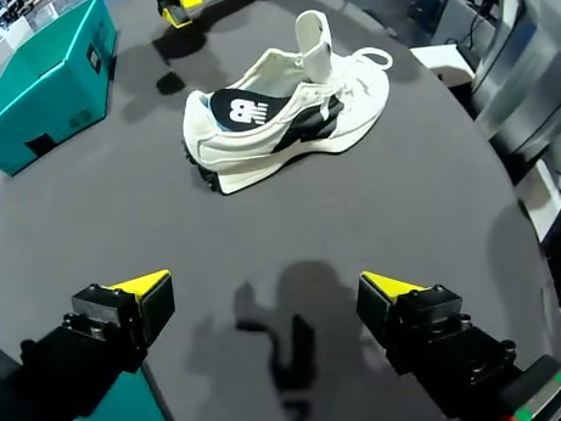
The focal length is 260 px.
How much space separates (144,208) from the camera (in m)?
0.305

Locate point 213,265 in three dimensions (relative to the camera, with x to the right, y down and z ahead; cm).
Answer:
(-7.5, 6.4, 28.2)

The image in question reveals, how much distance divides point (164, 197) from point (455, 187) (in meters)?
0.402

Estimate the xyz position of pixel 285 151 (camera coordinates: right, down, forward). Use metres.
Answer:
(0.006, -0.070, 0.301)

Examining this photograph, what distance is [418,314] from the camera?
0.223ft

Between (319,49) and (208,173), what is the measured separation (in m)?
0.181

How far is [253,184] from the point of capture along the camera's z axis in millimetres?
314

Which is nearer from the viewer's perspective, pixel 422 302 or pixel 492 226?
pixel 422 302

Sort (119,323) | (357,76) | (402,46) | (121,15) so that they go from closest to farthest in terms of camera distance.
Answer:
(119,323) → (357,76) → (402,46) → (121,15)

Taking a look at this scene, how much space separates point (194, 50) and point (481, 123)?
78.7 cm

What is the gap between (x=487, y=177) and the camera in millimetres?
312

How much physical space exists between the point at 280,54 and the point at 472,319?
1.324ft

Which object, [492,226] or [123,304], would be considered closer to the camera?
[123,304]

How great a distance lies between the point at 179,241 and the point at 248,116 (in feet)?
0.546

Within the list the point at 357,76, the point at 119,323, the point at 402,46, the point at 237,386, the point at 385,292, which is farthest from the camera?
the point at 402,46

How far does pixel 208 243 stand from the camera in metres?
0.290

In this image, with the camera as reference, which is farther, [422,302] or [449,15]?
[449,15]

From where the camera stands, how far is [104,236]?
291 millimetres

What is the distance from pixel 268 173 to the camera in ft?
1.016

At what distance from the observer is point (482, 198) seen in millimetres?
300

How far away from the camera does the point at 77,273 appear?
0.894ft

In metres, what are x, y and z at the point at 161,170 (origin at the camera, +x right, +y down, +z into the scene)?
(-0.163, -0.051, 0.322)

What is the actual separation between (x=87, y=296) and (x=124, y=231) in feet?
0.886
